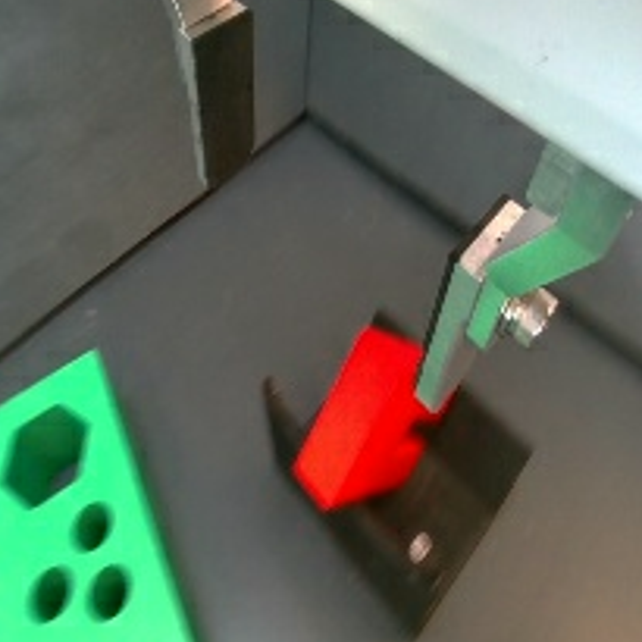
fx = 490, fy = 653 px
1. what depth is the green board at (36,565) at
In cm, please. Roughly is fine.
25
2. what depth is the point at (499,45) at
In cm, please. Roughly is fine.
7
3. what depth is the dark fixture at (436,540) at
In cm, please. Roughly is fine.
30
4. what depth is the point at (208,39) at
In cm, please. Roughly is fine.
14
